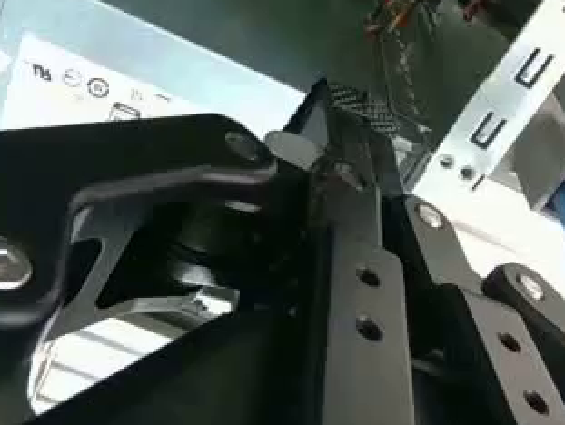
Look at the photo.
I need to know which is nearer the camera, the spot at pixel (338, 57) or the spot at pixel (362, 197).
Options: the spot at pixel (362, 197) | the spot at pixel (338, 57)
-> the spot at pixel (362, 197)
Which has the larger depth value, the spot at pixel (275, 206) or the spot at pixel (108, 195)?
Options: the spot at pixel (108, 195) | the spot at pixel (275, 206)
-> the spot at pixel (275, 206)
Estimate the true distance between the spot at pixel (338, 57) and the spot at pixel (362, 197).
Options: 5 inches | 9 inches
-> 5 inches
